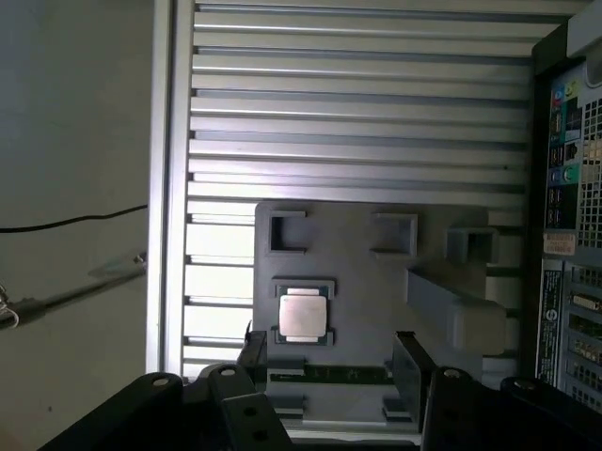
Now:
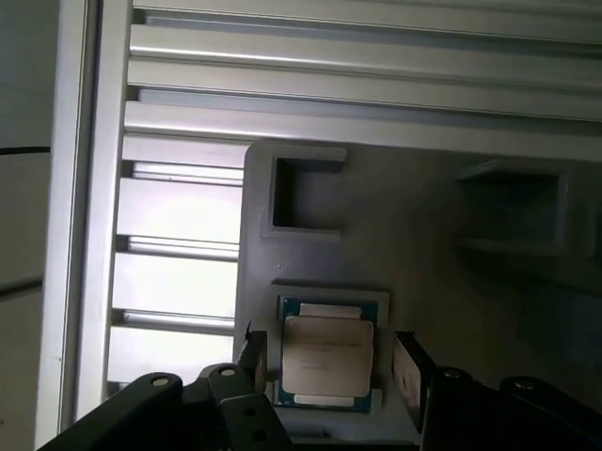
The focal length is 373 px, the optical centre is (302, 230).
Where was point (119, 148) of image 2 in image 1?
[185, 207]
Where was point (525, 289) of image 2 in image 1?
[409, 276]
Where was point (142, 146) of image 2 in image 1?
[198, 205]
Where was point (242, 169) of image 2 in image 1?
[254, 216]
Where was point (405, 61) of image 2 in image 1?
[341, 153]
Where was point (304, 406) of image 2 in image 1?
[292, 342]
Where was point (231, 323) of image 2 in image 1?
[251, 302]
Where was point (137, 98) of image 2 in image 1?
[194, 179]
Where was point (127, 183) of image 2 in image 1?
[190, 226]
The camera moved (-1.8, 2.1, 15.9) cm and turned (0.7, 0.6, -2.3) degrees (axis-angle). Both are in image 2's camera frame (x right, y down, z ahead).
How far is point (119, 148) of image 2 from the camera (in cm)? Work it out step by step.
Same point in image 1: (185, 207)
Lens distortion: small
Corrected for the turn = (185, 207) rotated by (-0.7, -0.6, 2.3) degrees = (182, 207)
Disparity in x = 182 - 119 = 63 px
Pixels from centre = 182 - 302 = -120 px
Depth = (focal length × move right - pixels from centre × move ahead) / disparity = (373 × (-1.8) - (-120) × 15.9) / 63 = (-671.4 - (-1908)) / 63 = 1236.6 / 63 = 19.6 cm
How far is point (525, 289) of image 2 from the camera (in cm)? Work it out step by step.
Same point in image 1: (409, 276)
Lens distortion: small
Corrected for the turn = (409, 276) rotated by (-0.7, -0.6, 2.3) degrees = (403, 285)
Disparity in x = 403 - 525 = -122 px
Pixels from centre = 403 - 302 = 101 px
Depth = (focal length × move right - pixels from centre × move ahead) / disparity = (373 × (-1.8) - 101 × 15.9) / (-122) = (-671.4 - 1605.9) / (-122) = -2277.3 / (-122) = 18.7 cm
